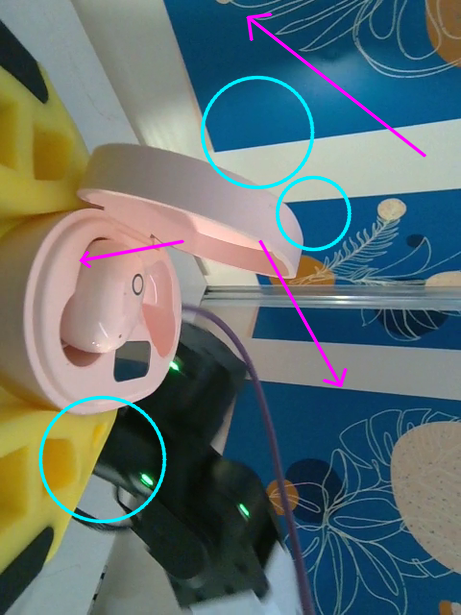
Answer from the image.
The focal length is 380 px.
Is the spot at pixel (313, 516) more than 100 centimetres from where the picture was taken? No.
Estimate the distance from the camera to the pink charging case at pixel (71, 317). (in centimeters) 6.5 centimetres.
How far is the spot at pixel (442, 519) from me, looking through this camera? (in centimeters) 60.9 centimetres.
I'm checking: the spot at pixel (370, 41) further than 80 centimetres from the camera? No.
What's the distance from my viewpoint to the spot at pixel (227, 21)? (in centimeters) 52.9 centimetres.
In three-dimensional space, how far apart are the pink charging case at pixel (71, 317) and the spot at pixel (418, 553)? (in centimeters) 72.8 centimetres.
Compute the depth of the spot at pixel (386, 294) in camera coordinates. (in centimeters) 86.7 centimetres.
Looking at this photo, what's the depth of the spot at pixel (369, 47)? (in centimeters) 51.5 centimetres.
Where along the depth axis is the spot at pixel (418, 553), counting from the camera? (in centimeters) 59.0 centimetres.
